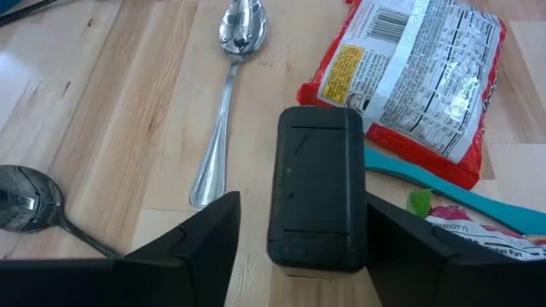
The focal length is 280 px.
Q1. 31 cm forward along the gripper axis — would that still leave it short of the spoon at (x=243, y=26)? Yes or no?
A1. No.

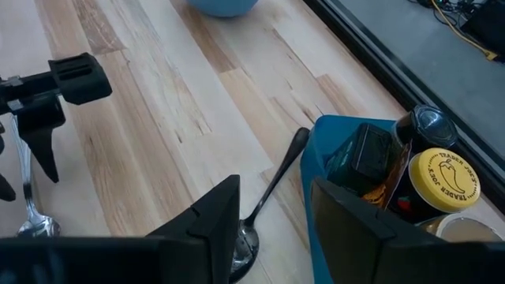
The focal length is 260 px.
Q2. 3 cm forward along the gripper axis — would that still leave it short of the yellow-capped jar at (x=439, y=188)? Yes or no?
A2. Yes.

